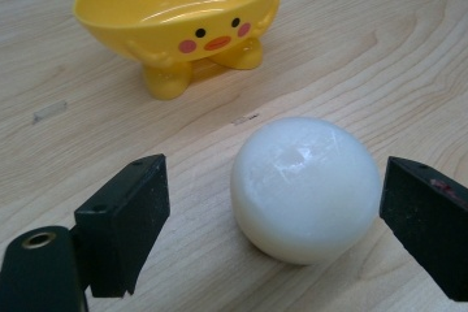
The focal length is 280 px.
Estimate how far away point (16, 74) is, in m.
0.20
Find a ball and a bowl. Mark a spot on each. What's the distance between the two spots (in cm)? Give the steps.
Ball: pixel (304, 189), depth ≈ 11.2 cm
Bowl: pixel (176, 30), depth ≈ 14.3 cm
Gap across the image ≈ 9.7 cm
Depth gap = 14.3 − 11.2 = 3.1 cm
Straight-line distance = √(gap across the image² + depth gap²) = √(9.7² + 3.1²) = 10.2 cm
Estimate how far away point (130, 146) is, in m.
0.17
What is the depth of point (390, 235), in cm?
14.2
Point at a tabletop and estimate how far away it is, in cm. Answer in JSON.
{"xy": [427, 83], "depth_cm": 20.1}
